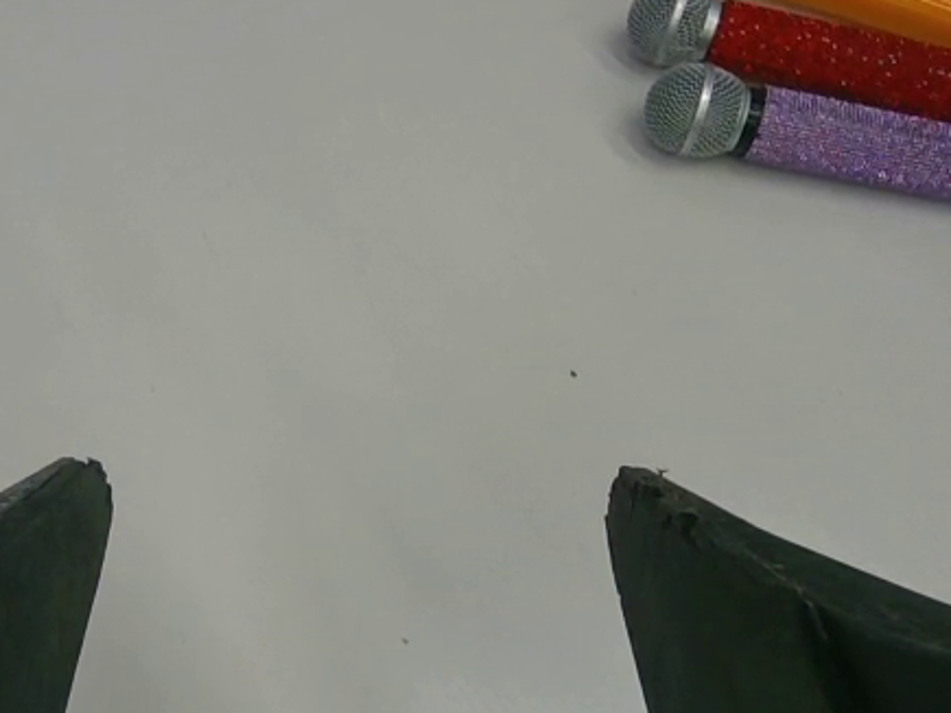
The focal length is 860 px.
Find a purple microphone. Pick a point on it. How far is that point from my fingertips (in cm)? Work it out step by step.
Where the fingertips would meet: pixel (354, 479), depth: about 14.9 cm
Purple microphone: pixel (705, 112), depth: about 45.5 cm
Forward = object depth - fingertip depth = 45.5 - 14.9 = 30.6 cm
Right of the fingertips: about 18.0 cm
Down from the fingertips: about -15.8 cm
Total distance = sqrt(forward^2 + right^2 + down^2) = sqrt(30.6^2 + 18.0^2 + (-15.8)^2) = 38.9 cm
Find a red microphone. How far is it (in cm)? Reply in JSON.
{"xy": [681, 20], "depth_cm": 48.9}
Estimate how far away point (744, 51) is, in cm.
49.2
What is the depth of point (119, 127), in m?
0.513
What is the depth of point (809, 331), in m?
0.436
